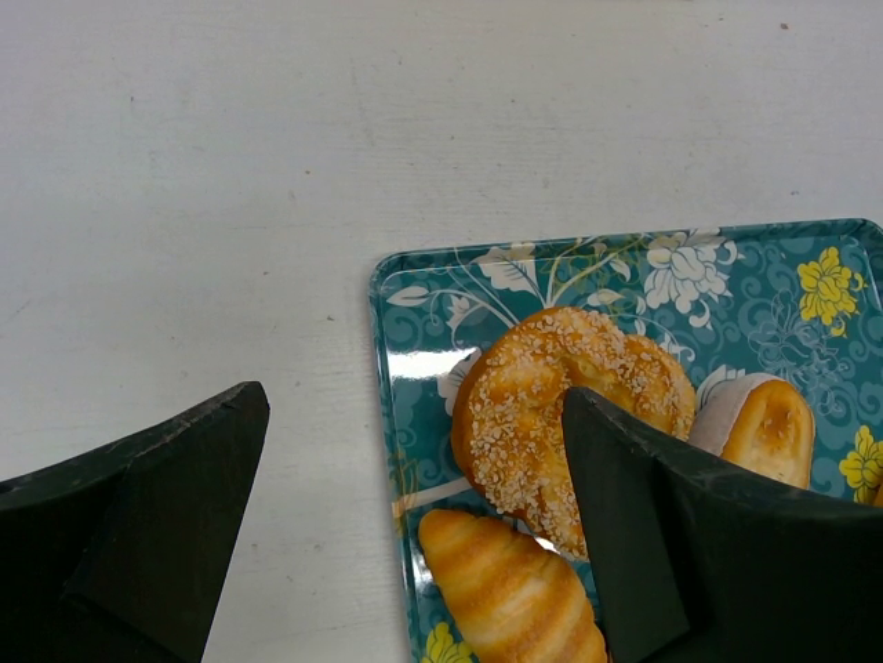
Q: Quick one: depth of the tray near x=780, y=297? Answer in a sentence.
A: The tray near x=780, y=297 appears at a camera distance of 37.7 centimetres.
Q: Should the TCP slide left or right to align with the croissant near x=516, y=600? Answer in a sentence.
A: To line up with the croissant near x=516, y=600, the gripper must shift right.
Q: Where does the tray near x=780, y=297 sit laterally compared with the fingertips? Answer in a sentence.
A: To be in line with the tray near x=780, y=297, the fingertips should slide 24.9 centimetres to the right.
